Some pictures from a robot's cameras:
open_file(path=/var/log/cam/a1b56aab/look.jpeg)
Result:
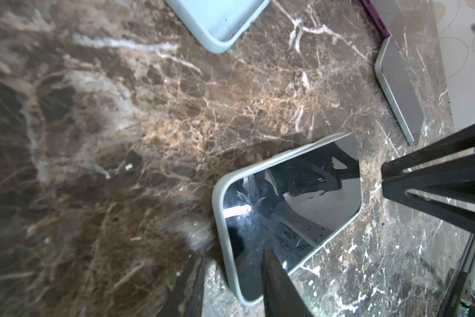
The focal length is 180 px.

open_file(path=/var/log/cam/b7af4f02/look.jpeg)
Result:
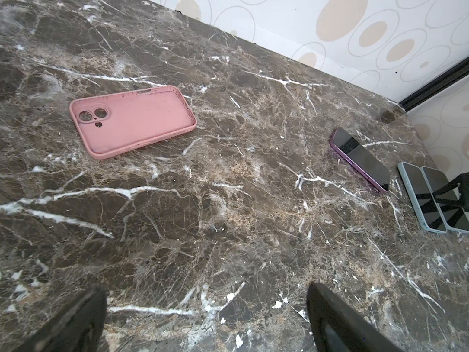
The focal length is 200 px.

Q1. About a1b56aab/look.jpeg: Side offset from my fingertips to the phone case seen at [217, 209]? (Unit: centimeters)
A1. Left 0.7 centimeters

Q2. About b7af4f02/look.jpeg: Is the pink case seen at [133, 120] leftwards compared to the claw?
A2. Yep

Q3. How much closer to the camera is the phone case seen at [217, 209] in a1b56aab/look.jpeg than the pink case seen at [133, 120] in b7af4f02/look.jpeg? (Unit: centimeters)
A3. 16.7 centimeters

